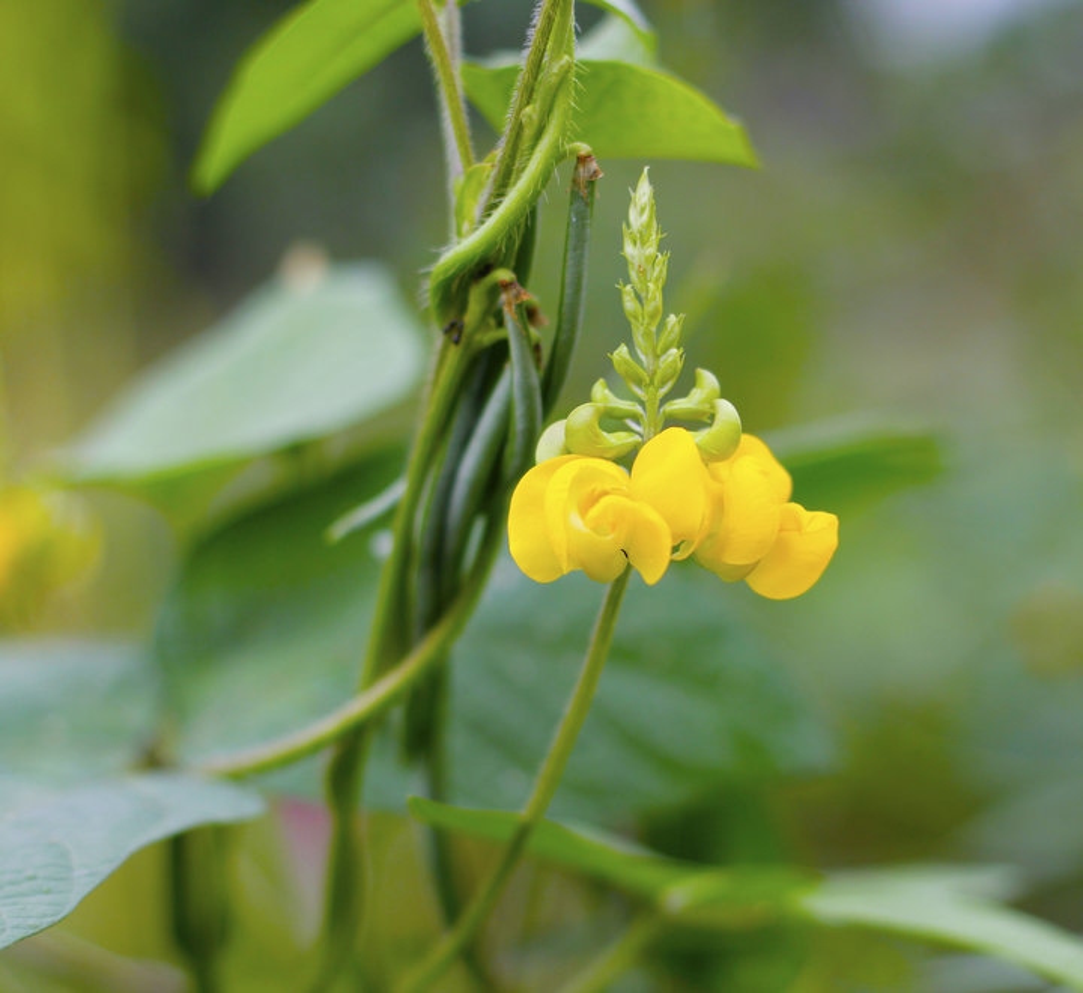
Looking through the camera, the flower cluster is about 184 millimetres away.
The distance of the flower cluster near [671, 518] from the curved petal near [534, 524] is about 17 millimetres.
Looking through the camera, the curved petal near [534, 524] is about 186 millimetres away.
The straight-line distance between point [797, 552] and point [480, 419] is 50 millimetres.
